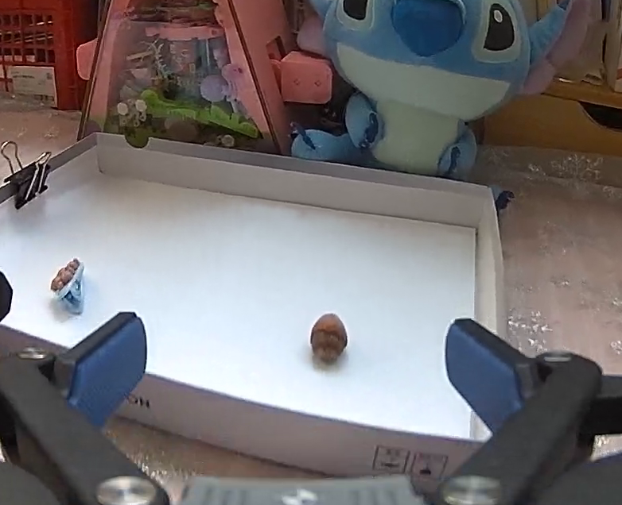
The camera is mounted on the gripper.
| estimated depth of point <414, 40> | 36.3 cm |
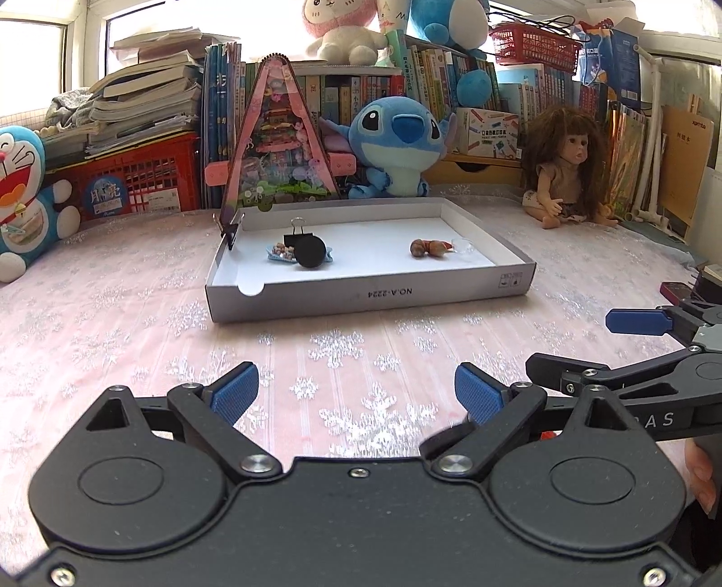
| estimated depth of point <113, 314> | 26.3 cm |
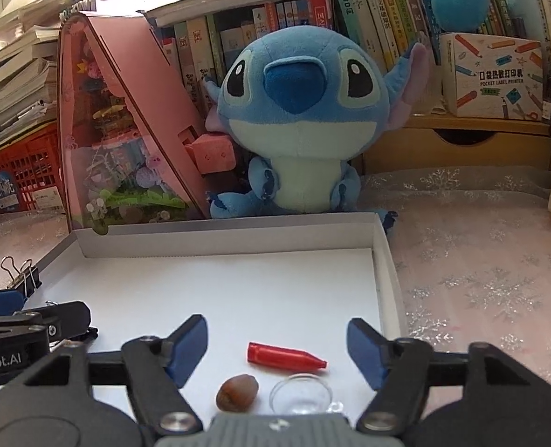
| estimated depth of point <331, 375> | 17.6 cm |
